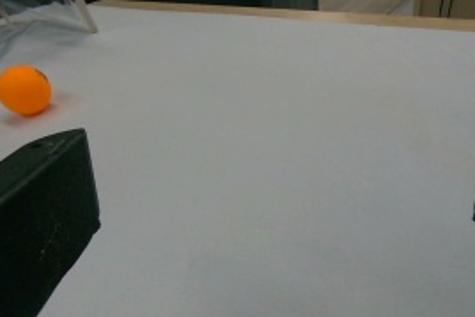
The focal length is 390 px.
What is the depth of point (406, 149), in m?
0.23
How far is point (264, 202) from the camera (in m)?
0.20
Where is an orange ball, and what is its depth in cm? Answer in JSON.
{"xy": [22, 85], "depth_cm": 30.7}
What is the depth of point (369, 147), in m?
0.23
